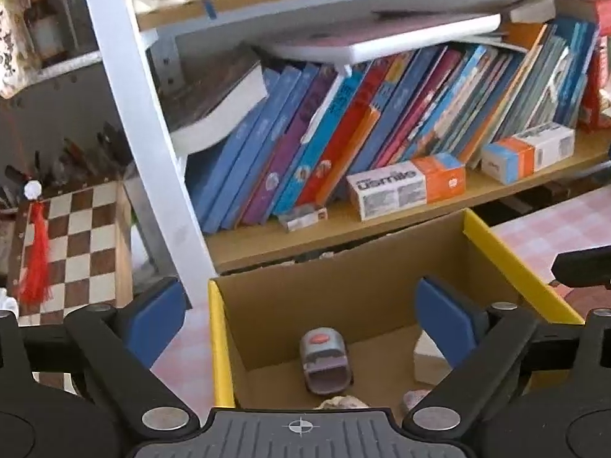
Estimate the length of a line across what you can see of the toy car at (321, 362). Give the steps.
True size ~ 4.1 cm
Edges: (301, 367), (348, 356)
Size in the image = sqrt((348 - 301)**2 + (367 - 356)**2) = 48 px
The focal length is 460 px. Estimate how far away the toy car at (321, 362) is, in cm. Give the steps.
Depth = focal length * true size / size in the image = 460 * 4.1 / 48 = 39.3 cm
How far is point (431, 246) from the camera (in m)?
0.402
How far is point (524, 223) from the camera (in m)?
0.555
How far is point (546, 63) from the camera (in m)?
0.596
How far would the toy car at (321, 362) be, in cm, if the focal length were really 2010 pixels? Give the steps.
Depth = focal length * true size / size in the image = 2010 * 4.1 / 48 = 171.7 cm
